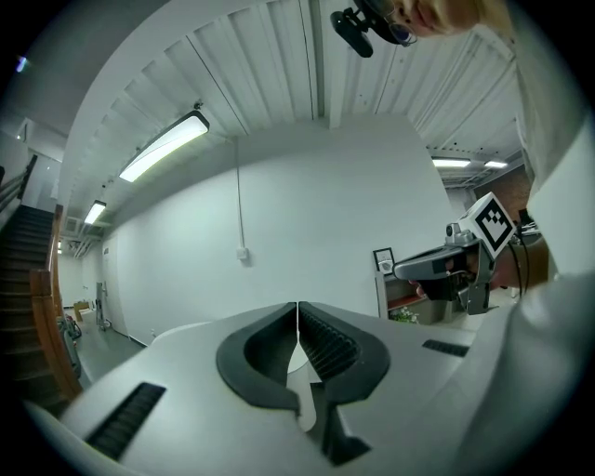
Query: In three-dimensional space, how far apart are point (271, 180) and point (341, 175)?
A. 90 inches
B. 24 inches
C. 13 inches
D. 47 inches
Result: B
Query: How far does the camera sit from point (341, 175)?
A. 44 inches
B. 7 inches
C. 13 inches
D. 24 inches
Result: A
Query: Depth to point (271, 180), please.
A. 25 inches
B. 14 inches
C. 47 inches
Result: C
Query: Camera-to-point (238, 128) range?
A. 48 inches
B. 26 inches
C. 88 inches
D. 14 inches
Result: A
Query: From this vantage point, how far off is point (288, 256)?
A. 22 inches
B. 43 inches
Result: B
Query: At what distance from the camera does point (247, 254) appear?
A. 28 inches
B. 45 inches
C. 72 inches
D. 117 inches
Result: B
